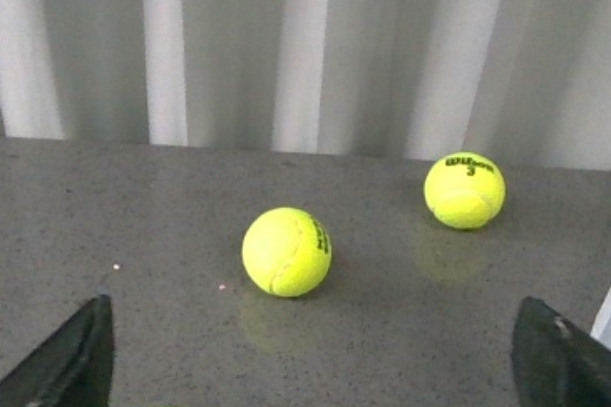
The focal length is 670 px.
> Let me know the depth of the ball seen at column 285, row 242. Use millimeters.
480 millimetres.
